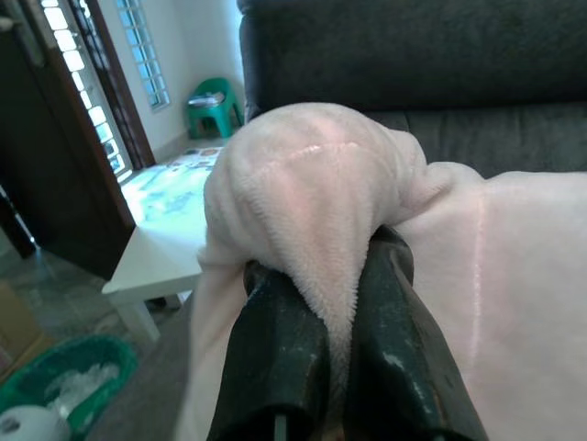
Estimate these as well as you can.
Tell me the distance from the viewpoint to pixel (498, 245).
11 cm
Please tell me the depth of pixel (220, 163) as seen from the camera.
8 cm
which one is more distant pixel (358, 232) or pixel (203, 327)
pixel (203, 327)
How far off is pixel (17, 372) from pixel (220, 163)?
102 cm
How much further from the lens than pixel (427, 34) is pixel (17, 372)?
32 cm
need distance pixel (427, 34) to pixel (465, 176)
46 cm
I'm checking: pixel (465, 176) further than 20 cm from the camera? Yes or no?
no
